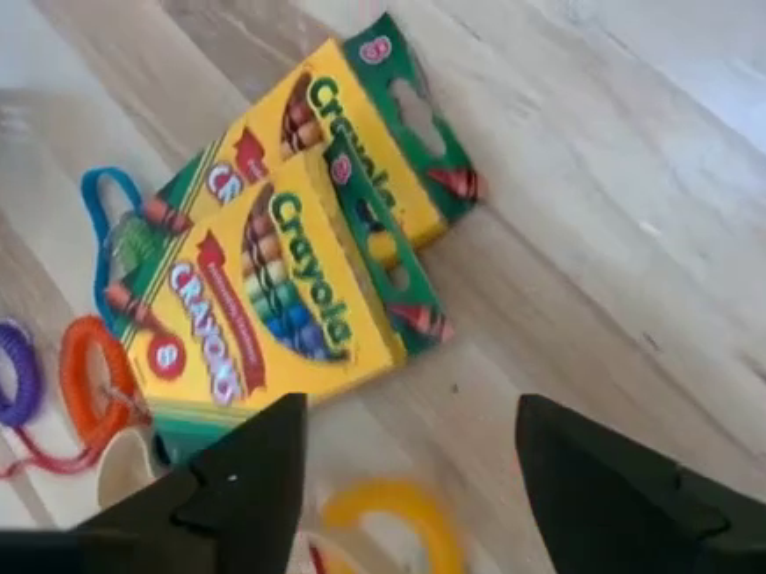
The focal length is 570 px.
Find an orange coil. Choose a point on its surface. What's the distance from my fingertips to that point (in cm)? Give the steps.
Where the fingertips would meet: at (414, 415), depth ≈ 10.9 cm
Orange coil: at (86, 332), depth ≈ 25.4 cm
Ahead = object depth − fingertip depth = 25.4 − 10.9 = 14.5 cm
Right of the fingertips ≈ -13.2 cm
Down from the fingertips ≈ -1.2 cm
Distance = √(ahead² + right² + down²) = √(14.5² + (-13.2)² + (-1.2)²) = 19.6 cm
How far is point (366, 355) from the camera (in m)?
0.169
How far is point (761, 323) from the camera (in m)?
0.142
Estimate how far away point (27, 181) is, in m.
0.272
